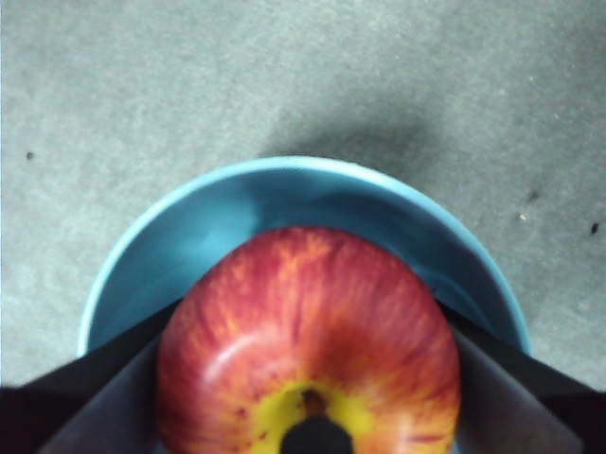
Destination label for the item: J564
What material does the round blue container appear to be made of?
Smooth plastic or glazed ceramic
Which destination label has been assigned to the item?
The item has been assigned the destination label J564.
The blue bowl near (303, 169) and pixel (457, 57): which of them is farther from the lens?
That would be pixel (457, 57).
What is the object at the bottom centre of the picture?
A red and yellow apple
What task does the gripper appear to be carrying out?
The gripper appears to be picking up or placing an apple at a blue bowl.
